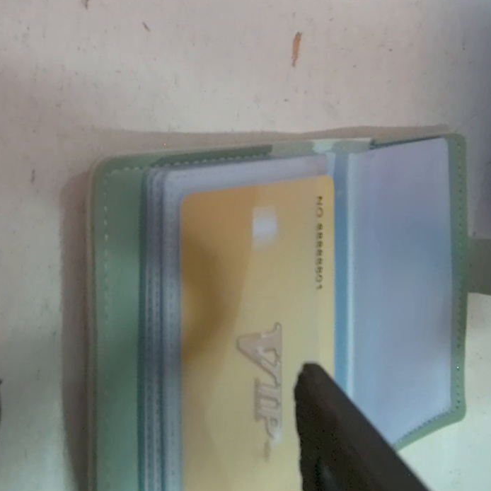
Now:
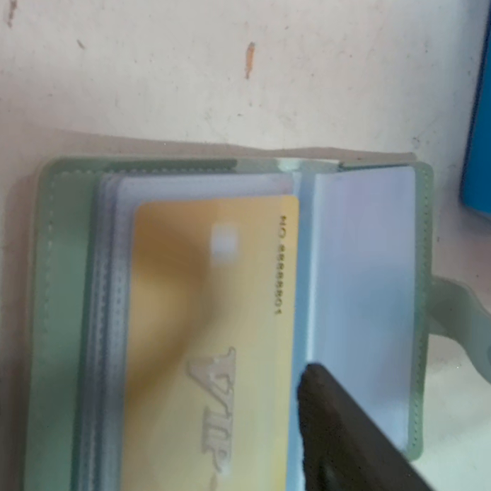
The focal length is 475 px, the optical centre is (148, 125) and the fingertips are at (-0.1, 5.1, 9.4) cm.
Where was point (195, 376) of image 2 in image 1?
[245, 350]
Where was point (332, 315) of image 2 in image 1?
[372, 285]
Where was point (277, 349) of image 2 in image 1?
[320, 322]
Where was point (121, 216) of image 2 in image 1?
[168, 207]
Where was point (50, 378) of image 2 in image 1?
[112, 357]
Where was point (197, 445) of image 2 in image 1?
[250, 414]
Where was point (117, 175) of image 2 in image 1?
[162, 168]
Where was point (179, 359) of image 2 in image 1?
[227, 337]
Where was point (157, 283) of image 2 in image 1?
[203, 268]
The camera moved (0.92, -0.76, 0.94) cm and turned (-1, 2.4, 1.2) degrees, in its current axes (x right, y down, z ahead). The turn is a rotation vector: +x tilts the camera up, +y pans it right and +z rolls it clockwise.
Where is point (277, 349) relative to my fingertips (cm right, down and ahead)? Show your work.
Same point in image 1: (320, 322)
Lens distortion: small
With the camera's turn undone = (320, 322) rotated by (1, -2.4, -1.2) degrees = (301, 306)
Parallax in y = 306 − 349 = -43 px
Pixels from centre = 306 − 125 = 181 px
Depth = (focal length × move down − pixels from centre × move ahead) / parallax = (475 × (-0.76) − 181 × 0.94) / (-43) = (-361 − 170.14) / (-43) = -531.14 / (-43) = 12.4 cm
Right of the camera ≈ 3.3 cm
Down from the camera ≈ 5.4 cm
From the fingertips = (right, down, depth) − fingertips = (3.3, 5.4, 12.4) − (-0.1, 5.1, 9.4) = (3.4, 0.3, 3.0) cm
Between the fingers? no
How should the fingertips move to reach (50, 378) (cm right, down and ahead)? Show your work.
Same point in image 1: (112, 357)
Lens distortion: small
With the camera's turn undone = (112, 357) rotated by (1, -2.4, -1.2) degrees = (97, 349)
Parallax in x = 97 − 50 = 47 px
Pixels from centre = 97 − 148 = -51 px
Depth = (focal length × move right − pixels from centre × move ahead) / parallax = (475 × 0.92 − (-51) × 0.94) / 47 = (437 − (-47.94)) / 47 = 484.94 / 47 = 10.3 cm
Right of the camera ≈ -2.1 cm
Down from the camera ≈ 5.1 cm
From the fingertips = (right, down, depth) − fingertips = (-2.1, 5.1, 10.3) − (-0.1, 5.1, 9.4) = (-2.0, 0.0, 0.9) cm
Between the fingers? maybe
